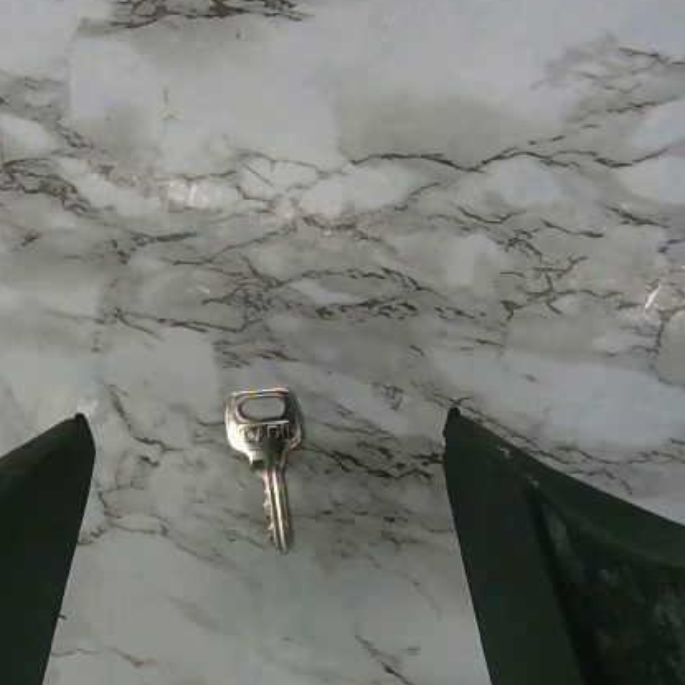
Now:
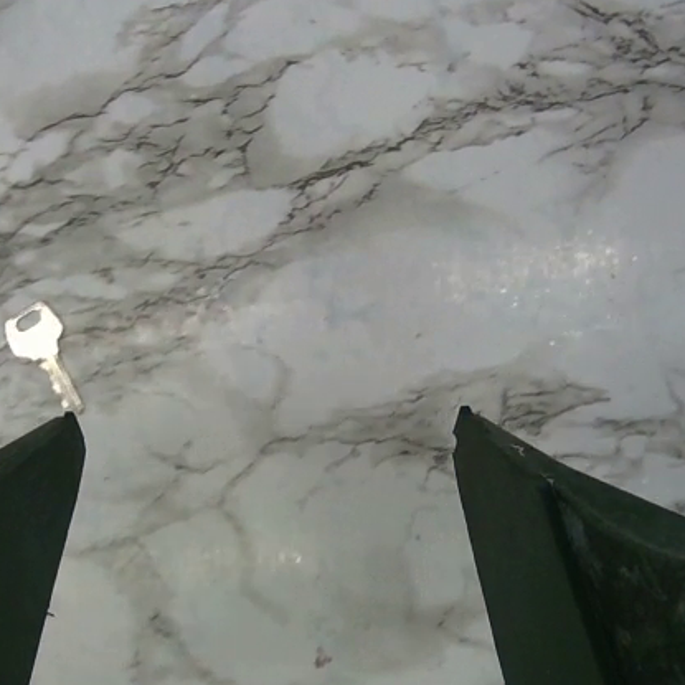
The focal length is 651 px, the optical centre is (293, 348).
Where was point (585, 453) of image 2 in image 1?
out of view
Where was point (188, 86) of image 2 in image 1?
[625, 189]
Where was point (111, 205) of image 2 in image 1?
[437, 307]
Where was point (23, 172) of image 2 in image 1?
[329, 204]
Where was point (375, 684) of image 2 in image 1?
out of view
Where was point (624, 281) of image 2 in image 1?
out of view
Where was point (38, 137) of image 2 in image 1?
[370, 165]
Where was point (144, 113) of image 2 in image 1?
[541, 198]
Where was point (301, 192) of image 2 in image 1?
out of view
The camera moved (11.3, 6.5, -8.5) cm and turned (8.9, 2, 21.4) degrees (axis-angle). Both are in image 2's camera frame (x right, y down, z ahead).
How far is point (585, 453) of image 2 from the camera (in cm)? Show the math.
Match in image 1: out of view, so can't triangulate
Depth ~ 24.7 cm
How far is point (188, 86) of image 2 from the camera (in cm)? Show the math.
Match in image 1: (625, 189)
Lens distortion: small
Without the rotation = (625, 189) rotated by (-8.9, -2, -21.4) degrees = (527, 193)
Shift in x = 527 - 188 = 339 px
Pixels from centre = 527 - 293 = 234 px
Depth = (focal length * move right - pixels from centre * move ahead) / shift = (651 * 11.3 - 234 * (-8.5)) / 339 = (7356.3 - (-1989)) / 339 = 9345.3 / 339 = 27.6 cm
